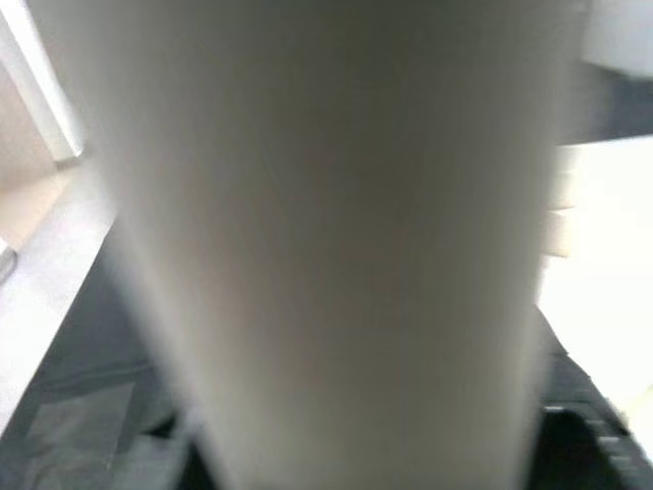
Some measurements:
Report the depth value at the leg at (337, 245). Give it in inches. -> Maybe 1.8 inches.
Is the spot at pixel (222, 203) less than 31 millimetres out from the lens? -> No
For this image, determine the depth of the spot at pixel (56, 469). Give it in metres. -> Around 0.201 metres.
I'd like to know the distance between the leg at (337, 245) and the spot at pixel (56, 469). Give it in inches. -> ~9.2 inches
